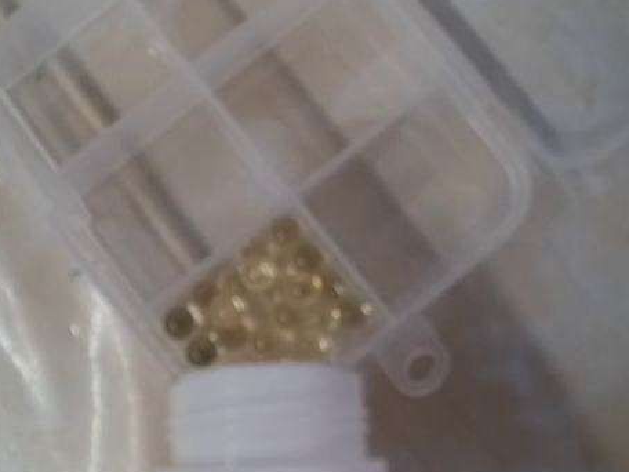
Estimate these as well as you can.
The point at (436, 450) — depth? Measure in cm. 12.5 centimeters, roughly.
Find the depth of the point at (73, 330). Measure in cm. 12.3 centimeters, roughly.
Estimate the camera's range to the point at (589, 267). Measure in cm. Maybe 12.7 centimeters.
Distance from the point at (602, 289) to the point at (597, 316)? Measure in cm. Roughly 0.5 centimeters in a straight line.
the camera and the point at (7, 378) more than 30 centimeters apart? (Y/N) N.
How much distance lies between the point at (73, 330) and the point at (151, 180), point to point? Measure in cm. Best guess: 3.1 centimeters.
Please determine how far apart the point at (7, 378) and the point at (436, 450) are. Measure in cm. Around 8.0 centimeters.
